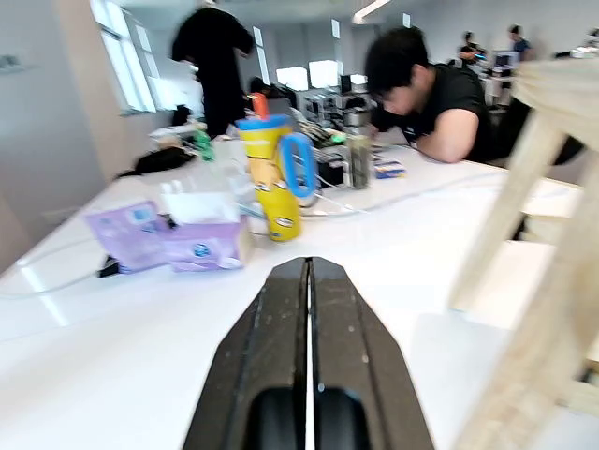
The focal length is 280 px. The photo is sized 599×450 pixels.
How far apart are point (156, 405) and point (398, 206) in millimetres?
537

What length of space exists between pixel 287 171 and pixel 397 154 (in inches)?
27.53

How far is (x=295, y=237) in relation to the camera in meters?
0.537

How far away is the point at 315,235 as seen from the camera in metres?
0.538

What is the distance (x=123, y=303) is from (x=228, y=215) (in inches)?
7.99

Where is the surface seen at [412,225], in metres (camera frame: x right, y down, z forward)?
(0.197, -0.037, 0.522)

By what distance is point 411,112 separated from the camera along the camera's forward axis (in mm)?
1036

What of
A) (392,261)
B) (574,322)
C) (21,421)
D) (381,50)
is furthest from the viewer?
(381,50)

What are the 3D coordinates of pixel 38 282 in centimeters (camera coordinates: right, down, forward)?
(-47.9, 6.6, 50.7)

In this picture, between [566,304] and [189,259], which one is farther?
[189,259]

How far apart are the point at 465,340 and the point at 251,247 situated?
1.172 ft

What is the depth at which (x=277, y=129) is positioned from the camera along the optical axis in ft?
1.456

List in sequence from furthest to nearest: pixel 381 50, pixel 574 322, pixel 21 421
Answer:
pixel 381 50 → pixel 21 421 → pixel 574 322

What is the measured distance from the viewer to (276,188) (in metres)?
0.483

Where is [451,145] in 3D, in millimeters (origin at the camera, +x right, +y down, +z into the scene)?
(422, -289, 822)

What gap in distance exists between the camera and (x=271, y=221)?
20.43 inches

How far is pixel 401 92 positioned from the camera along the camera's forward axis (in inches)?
37.50

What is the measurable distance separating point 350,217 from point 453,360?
1.205 feet

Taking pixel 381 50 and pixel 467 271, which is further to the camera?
pixel 381 50

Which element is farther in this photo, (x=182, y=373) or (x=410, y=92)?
(x=410, y=92)

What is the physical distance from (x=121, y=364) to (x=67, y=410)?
0.057 metres

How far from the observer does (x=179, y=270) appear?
1.546 ft

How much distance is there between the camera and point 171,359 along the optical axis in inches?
12.23
